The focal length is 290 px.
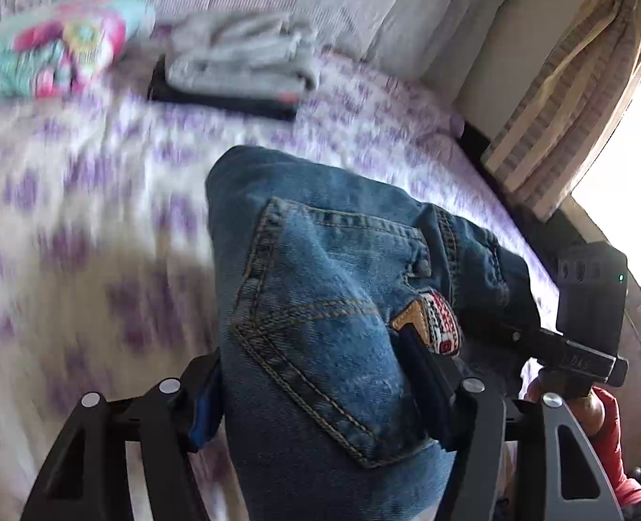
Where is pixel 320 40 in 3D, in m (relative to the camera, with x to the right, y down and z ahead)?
(-0.001, -0.595, 0.614)

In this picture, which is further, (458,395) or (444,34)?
(444,34)

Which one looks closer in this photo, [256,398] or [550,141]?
[256,398]

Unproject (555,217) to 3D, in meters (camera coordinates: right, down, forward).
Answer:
(0.746, -0.133, 0.680)

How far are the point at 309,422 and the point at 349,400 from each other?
1.4cm

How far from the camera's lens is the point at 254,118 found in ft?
1.358

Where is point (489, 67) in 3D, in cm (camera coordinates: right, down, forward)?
(63.1, -71.7, 75.6)

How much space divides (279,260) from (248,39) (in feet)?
1.375

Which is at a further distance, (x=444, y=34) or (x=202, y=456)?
(x=444, y=34)

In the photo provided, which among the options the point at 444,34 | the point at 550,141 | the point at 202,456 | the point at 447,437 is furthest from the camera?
the point at 444,34

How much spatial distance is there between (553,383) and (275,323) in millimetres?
234

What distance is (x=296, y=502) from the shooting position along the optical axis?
0.062m

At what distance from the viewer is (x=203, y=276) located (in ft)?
0.649

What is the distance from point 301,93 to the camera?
409 millimetres

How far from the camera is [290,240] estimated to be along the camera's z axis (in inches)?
4.27

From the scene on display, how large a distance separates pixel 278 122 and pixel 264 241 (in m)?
0.405

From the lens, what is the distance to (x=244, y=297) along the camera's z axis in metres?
0.097

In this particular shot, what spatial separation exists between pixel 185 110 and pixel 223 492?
1.439 feet

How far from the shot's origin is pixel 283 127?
17.17 inches

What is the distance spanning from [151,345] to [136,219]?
0.108 meters

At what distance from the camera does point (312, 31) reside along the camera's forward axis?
373 millimetres

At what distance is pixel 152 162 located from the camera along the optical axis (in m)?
0.248

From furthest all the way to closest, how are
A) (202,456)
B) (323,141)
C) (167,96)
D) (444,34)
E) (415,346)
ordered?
(444,34)
(323,141)
(167,96)
(202,456)
(415,346)
